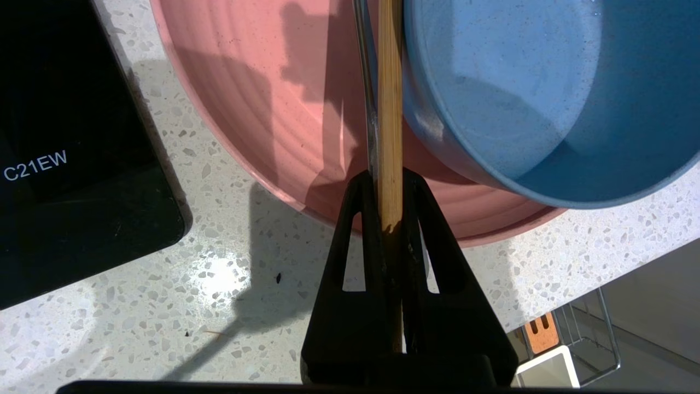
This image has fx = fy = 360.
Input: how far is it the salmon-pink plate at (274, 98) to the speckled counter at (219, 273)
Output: Roughly 7.4 cm.
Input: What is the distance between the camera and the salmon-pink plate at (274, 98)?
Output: Roughly 13.9 cm.
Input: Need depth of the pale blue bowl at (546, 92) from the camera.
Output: It's about 15.0 cm away.
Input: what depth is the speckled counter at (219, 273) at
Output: It's about 14.5 cm away.
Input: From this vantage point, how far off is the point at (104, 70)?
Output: 12.8 cm, roughly.
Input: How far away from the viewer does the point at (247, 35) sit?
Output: The point at (247, 35) sits about 13.6 cm away.
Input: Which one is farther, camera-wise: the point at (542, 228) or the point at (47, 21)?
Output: The farther one is the point at (542, 228).
